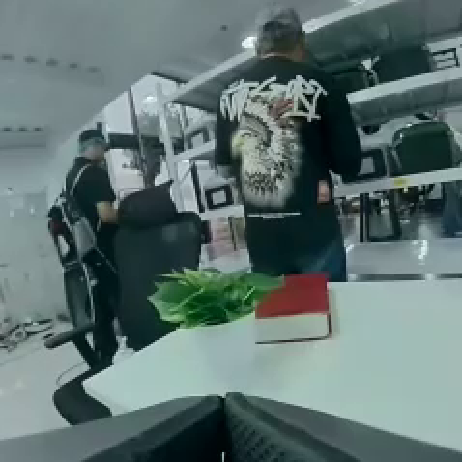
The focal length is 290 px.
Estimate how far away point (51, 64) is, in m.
2.469
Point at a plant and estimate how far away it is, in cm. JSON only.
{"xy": [192, 296], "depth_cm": 42.2}
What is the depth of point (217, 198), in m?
1.987
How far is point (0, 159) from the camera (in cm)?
365.8
